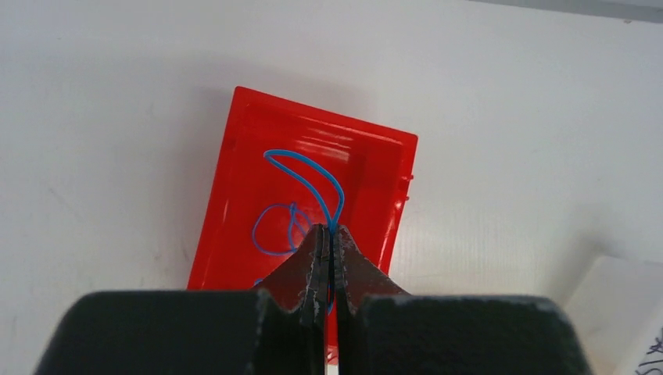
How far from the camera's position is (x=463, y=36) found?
314 millimetres

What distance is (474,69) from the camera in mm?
317

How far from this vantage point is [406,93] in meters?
0.304

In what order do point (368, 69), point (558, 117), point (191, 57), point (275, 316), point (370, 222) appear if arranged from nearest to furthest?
point (275, 316) < point (370, 222) < point (191, 57) < point (368, 69) < point (558, 117)

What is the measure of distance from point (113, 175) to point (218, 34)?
0.453 ft

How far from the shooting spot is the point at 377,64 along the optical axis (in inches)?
11.76

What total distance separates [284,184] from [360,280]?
7.87 inches

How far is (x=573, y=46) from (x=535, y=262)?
0.220 m

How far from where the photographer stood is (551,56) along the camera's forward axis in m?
0.333

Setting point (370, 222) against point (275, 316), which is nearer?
point (275, 316)

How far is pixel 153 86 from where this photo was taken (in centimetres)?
26.4

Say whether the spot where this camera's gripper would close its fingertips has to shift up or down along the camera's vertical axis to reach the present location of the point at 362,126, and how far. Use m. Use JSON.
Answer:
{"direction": "up", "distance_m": 0.059}

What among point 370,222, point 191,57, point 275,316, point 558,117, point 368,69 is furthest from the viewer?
point 558,117

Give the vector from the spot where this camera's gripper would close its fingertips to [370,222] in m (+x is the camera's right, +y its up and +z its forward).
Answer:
(0.026, -0.004, 0.095)

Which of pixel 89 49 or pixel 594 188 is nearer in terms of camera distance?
pixel 89 49

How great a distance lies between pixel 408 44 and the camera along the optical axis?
304 mm

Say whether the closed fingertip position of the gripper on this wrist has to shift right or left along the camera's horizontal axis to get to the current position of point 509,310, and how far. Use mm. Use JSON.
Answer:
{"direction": "right", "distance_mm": 18}

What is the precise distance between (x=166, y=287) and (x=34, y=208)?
0.112 m

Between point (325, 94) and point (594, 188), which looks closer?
point (325, 94)

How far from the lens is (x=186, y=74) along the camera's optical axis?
0.268 meters

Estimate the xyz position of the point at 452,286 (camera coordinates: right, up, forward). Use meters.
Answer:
(0.108, -0.089, 0.316)

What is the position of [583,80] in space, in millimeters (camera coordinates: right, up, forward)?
(252, 113, 341)

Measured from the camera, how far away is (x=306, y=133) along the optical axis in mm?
263

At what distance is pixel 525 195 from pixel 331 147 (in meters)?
0.200

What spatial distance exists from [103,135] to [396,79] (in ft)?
0.797

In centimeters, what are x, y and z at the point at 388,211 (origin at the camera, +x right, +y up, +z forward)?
(3.5, -1.3, 22.3)

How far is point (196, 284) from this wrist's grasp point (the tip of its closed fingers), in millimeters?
101
